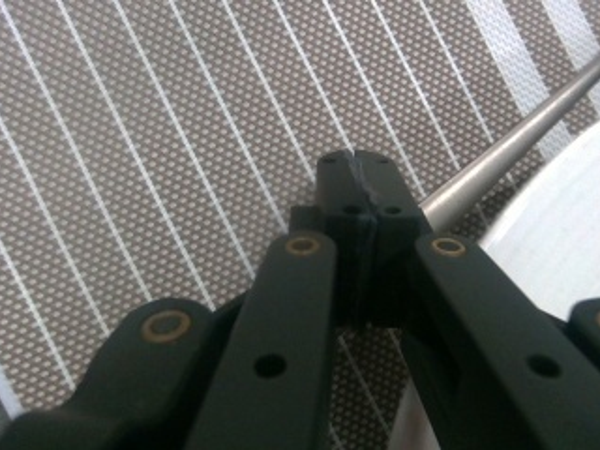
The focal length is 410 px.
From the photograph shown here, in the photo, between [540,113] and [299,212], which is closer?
[299,212]

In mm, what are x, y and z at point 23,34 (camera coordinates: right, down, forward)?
(-68, -47, 103)

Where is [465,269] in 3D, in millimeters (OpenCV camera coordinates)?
(27, 7, 64)

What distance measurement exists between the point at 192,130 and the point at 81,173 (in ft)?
0.093

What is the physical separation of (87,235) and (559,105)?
5.23 inches

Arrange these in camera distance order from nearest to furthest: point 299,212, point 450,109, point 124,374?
point 124,374
point 299,212
point 450,109

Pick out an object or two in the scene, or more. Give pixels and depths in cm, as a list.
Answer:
- fork (529, 132): 11.3 cm

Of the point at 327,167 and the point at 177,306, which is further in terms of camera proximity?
the point at 327,167

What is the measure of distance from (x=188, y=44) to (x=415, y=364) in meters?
0.094

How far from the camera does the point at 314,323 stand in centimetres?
5.4

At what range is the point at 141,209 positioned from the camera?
0.336 ft

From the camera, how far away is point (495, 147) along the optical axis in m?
0.111

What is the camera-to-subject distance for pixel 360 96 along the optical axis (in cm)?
11.0

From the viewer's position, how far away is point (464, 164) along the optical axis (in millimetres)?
111

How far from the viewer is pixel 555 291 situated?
0.254 feet

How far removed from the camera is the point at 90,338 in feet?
0.327

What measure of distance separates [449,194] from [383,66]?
0.130ft

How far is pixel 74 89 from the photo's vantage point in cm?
10.3
